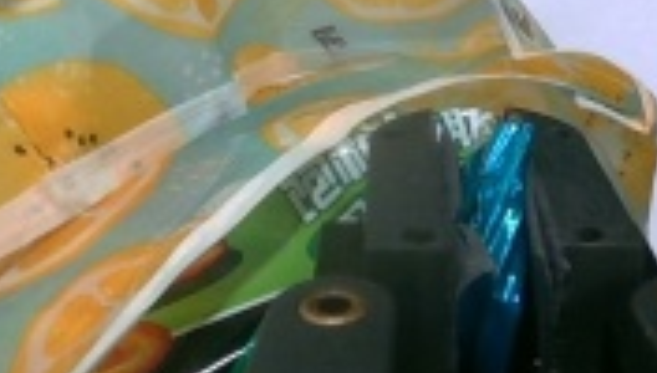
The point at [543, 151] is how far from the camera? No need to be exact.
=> Its depth is about 10 centimeters.
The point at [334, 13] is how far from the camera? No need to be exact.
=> Its depth is about 21 centimeters.
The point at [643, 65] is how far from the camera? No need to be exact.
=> Its depth is about 47 centimeters.
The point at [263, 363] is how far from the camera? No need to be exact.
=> Its depth is about 7 centimeters.
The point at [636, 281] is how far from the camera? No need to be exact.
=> Its depth is about 8 centimeters.
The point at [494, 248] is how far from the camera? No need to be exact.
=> Its depth is about 9 centimeters.
